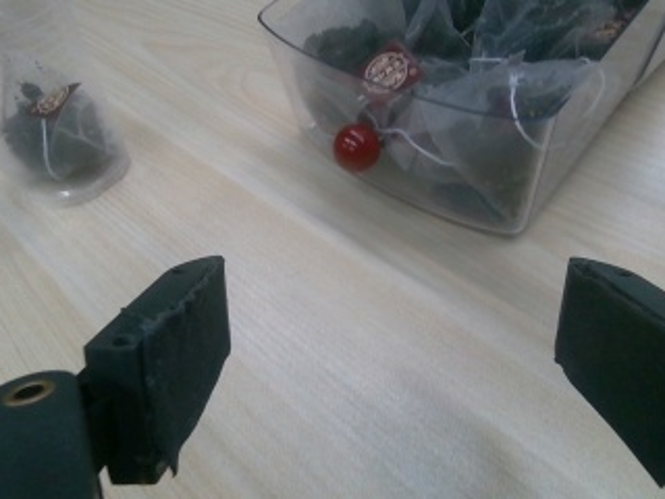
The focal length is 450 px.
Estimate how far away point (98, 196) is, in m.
0.201
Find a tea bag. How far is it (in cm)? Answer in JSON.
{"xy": [50, 119], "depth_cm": 18.1}
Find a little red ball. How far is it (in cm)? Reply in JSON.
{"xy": [356, 148], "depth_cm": 16.0}
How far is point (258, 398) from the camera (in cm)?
13.8
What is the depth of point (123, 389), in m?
0.063
